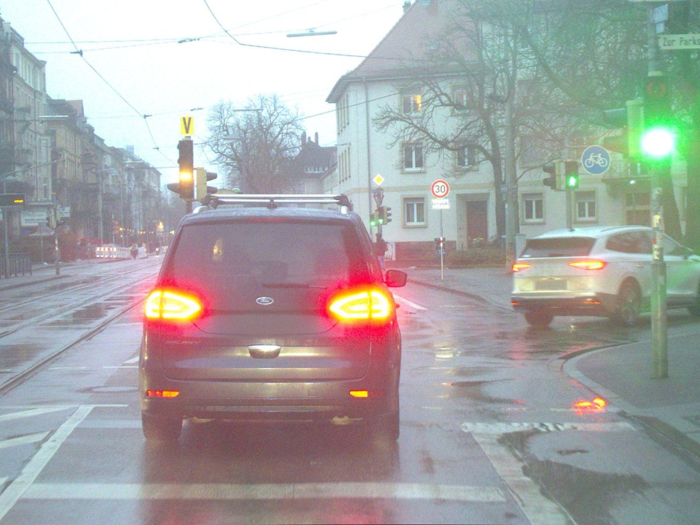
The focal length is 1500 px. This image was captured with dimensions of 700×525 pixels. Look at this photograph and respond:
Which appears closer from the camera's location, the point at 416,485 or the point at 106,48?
the point at 416,485

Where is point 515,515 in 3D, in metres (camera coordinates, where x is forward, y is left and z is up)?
(8.51, -0.94, -1.43)

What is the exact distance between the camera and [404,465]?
32.0ft

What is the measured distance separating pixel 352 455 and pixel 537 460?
1.32 metres

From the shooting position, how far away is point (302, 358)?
380 inches

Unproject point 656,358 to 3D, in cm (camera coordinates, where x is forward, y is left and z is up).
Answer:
(1807, -371, -115)

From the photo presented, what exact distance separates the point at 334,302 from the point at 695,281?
643 inches

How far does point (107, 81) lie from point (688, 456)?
19.1 m

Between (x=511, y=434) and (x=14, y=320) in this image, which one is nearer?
(x=511, y=434)

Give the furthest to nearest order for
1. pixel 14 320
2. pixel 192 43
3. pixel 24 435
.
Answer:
1. pixel 192 43
2. pixel 14 320
3. pixel 24 435

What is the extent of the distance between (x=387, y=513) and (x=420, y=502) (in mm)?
203

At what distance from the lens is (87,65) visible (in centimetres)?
2766

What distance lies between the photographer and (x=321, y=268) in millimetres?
9724

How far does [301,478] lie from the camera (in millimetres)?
9649

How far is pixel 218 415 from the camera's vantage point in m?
9.69

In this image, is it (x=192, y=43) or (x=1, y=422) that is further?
(x=192, y=43)

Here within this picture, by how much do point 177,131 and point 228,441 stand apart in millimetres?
18892

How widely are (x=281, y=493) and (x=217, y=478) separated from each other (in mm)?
585

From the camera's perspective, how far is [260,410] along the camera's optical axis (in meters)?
9.73

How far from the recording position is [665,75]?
3819cm

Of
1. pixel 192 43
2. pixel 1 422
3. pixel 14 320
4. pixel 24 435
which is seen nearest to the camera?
pixel 24 435

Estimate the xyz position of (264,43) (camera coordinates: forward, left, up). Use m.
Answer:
(28.05, 1.60, 4.06)

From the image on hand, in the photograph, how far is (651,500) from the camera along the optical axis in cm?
883
